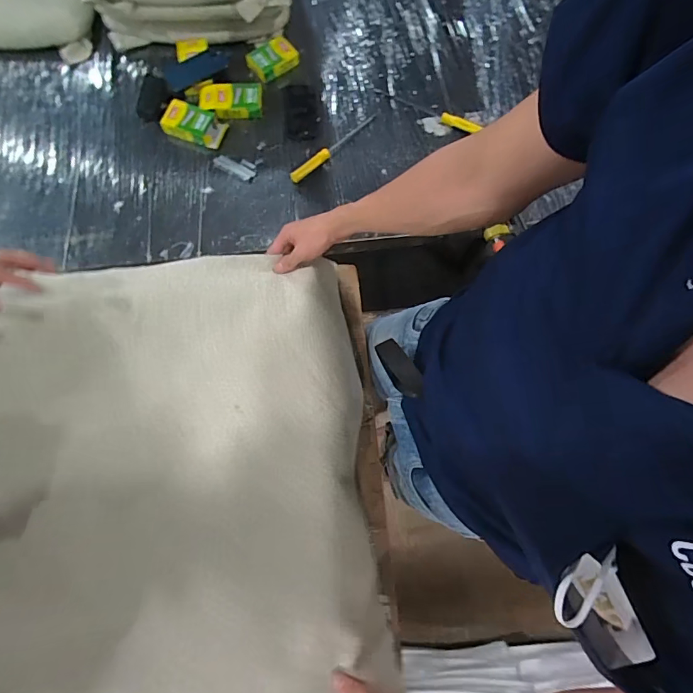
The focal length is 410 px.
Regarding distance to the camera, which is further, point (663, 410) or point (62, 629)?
point (62, 629)

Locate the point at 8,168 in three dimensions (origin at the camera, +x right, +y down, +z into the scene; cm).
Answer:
(-84.6, -44.6, 102.0)

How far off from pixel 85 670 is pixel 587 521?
586 mm

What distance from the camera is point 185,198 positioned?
0.996 m

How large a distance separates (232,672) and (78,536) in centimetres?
26.5

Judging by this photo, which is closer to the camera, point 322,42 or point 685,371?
point 685,371

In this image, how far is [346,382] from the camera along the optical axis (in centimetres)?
62.0

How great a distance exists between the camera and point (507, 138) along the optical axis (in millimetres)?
331

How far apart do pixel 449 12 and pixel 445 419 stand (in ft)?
4.373

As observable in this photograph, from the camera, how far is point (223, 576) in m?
0.519

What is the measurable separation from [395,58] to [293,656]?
1.342 m

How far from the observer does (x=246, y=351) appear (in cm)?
60.8

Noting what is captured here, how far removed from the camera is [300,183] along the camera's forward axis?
1.012 metres

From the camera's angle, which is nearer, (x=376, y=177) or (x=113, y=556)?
(x=113, y=556)

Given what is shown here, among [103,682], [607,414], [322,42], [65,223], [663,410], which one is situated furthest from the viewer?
[322,42]

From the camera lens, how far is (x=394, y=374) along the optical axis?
0.496 meters

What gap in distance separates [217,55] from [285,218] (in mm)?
537

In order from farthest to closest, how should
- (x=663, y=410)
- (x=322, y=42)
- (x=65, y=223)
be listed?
1. (x=322, y=42)
2. (x=65, y=223)
3. (x=663, y=410)

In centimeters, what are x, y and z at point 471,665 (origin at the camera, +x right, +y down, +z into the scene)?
(33.8, 86.0, 109.8)

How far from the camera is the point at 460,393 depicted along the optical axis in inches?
14.59

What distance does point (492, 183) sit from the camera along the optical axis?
14.10 inches

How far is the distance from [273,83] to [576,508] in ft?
3.983

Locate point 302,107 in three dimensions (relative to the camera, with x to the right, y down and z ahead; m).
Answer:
(-0.116, -0.623, 1.064)
